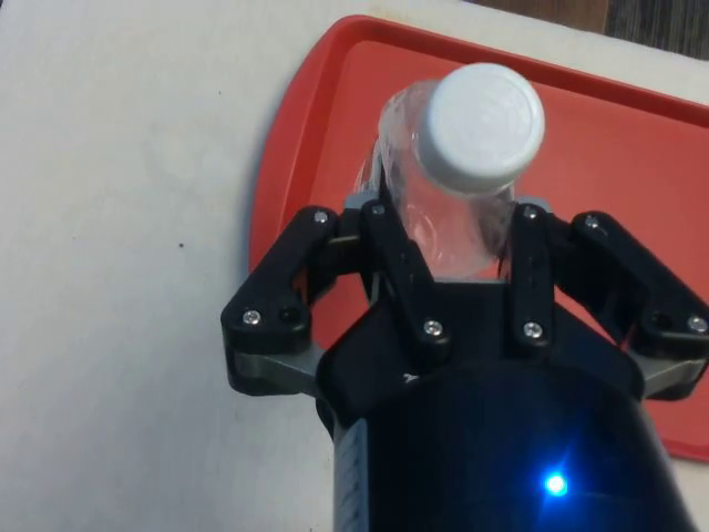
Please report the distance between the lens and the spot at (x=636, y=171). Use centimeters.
50.2
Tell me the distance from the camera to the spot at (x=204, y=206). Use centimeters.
46.5
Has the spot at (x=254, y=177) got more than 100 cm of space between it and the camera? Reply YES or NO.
NO
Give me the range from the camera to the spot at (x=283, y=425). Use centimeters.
43.8
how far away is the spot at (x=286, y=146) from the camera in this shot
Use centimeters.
45.0
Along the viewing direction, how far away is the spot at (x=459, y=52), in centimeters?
50.7
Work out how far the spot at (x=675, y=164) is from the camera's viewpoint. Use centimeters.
50.6
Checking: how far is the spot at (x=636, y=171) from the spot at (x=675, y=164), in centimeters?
3.1
